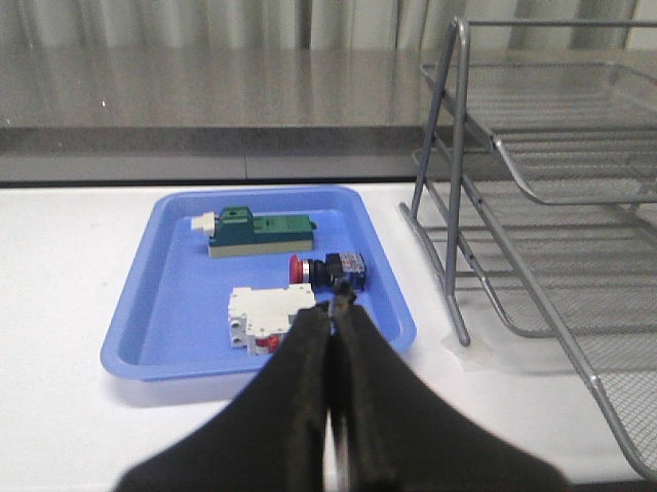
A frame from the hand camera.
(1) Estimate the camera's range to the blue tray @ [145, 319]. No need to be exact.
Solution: 19 inches
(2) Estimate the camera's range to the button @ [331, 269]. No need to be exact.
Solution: 20 inches
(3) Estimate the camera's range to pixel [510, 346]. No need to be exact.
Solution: 18 inches
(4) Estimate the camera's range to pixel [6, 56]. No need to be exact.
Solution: 44 inches
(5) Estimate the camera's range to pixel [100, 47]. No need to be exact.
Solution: 48 inches
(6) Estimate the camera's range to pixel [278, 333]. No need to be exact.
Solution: 16 inches
